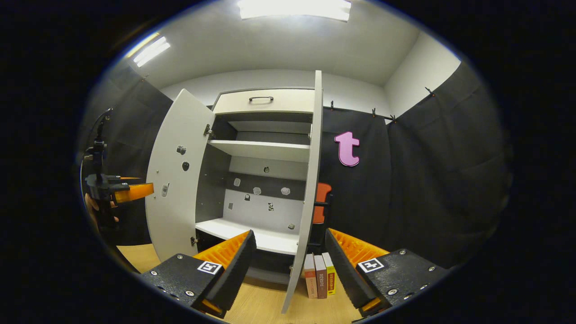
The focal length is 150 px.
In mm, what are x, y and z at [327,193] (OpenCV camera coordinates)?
(243, 201, 879)

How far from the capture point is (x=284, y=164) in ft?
2.59

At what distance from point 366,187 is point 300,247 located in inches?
32.90

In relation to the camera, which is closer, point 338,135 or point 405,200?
point 405,200

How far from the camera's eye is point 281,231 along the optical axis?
27.32 inches

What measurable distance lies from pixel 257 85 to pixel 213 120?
1685 mm

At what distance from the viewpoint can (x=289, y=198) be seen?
73.9 cm

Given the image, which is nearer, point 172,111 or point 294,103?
point 172,111

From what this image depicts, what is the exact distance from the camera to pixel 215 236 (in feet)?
1.53

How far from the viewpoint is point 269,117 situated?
627 millimetres

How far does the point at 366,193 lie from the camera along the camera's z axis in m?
0.85

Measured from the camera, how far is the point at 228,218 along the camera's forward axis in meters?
0.73

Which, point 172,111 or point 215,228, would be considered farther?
point 215,228

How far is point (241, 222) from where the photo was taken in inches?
28.45

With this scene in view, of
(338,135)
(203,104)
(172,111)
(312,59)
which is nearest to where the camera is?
(172,111)

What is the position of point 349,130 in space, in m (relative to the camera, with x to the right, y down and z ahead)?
(0.467, -0.310, 1.029)

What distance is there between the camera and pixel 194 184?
521 mm

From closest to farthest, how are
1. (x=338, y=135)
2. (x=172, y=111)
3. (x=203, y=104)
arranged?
(x=172, y=111), (x=203, y=104), (x=338, y=135)

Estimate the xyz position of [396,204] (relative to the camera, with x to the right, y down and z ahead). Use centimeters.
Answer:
(72.2, 30.2, 74.4)

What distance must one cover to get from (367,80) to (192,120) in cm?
272.4

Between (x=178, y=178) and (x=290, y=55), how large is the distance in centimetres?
238.0

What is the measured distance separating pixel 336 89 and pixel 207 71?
2.36 meters

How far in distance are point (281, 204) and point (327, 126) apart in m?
0.73
